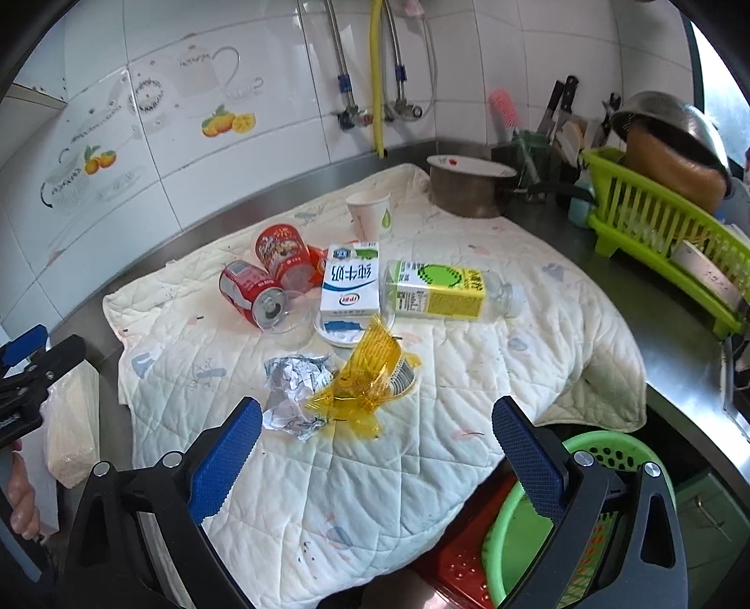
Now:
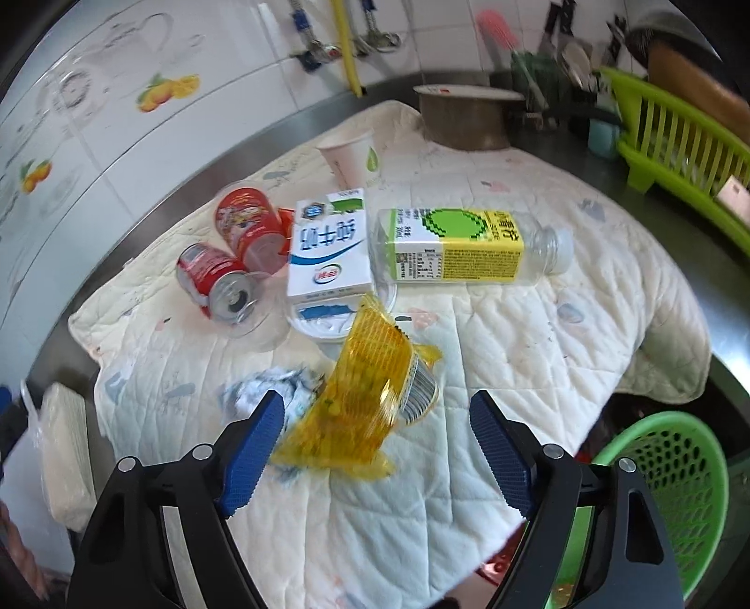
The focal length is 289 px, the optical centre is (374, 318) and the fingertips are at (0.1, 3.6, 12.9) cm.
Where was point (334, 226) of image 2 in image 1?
[356, 267]
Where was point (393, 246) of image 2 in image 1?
[396, 286]
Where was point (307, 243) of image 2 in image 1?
[336, 276]
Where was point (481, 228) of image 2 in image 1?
[457, 280]
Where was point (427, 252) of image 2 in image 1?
[418, 293]
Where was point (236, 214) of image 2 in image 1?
[278, 244]
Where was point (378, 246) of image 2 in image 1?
[385, 285]
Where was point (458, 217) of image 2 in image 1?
[442, 271]
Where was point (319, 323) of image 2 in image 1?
[336, 335]
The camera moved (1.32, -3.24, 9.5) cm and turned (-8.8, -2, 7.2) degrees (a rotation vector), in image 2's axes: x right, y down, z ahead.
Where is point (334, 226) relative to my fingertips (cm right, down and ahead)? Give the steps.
In image 1: (356, 267)
Lens distortion: too large to triangulate
Depth by eye ≈ 22.9 cm
Right of the camera ≈ -3.3 cm
Down from the camera ≈ -7.6 cm
Offset = (right, down, depth) − fingertips = (-3.3, -7.6, 22.9) − (0.1, 3.6, 12.9) = (-3.4, -11.2, 10.0) cm
Between the fingers? no
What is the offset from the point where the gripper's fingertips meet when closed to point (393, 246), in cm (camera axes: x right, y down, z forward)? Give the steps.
In image 1: (396, 286)
Lens distortion: small
Without the rotation = (396, 286) rotated by (8.8, 2, -7.2) degrees = (400, 237)
Disparity in y = 237 − 246 = -9 px, too small to triangulate
Depth by eye ≈ 20.0 cm
Right of the camera = (x − centre x) × depth ÷ focal length = (393 − 374) × 20.0 ÷ 289 = 1.3 cm
Down from the camera = (y − centre y) × depth ÷ focal length = (246 − 318) × 20.0 ÷ 289 = -5.0 cm
Offset = (right, down, depth) − fingertips = (1.3, -5.0, 20.0) − (0.1, 3.6, 12.9) = (1.2, -8.6, 7.1) cm
Between the fingers? no
